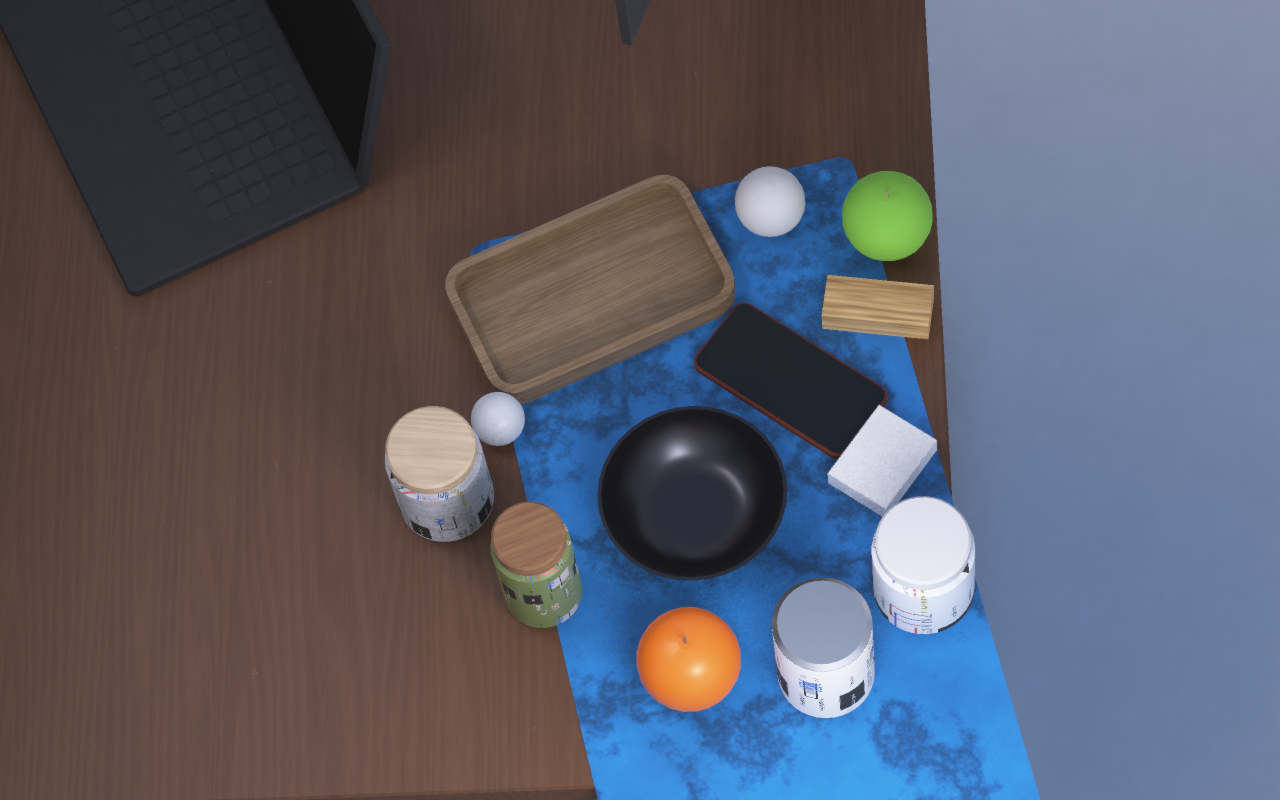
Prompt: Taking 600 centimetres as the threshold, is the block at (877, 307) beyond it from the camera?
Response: No.

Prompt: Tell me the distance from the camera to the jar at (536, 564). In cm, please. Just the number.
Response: 263

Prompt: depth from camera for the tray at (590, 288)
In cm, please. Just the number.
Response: 285

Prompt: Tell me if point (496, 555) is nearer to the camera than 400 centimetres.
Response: Yes.

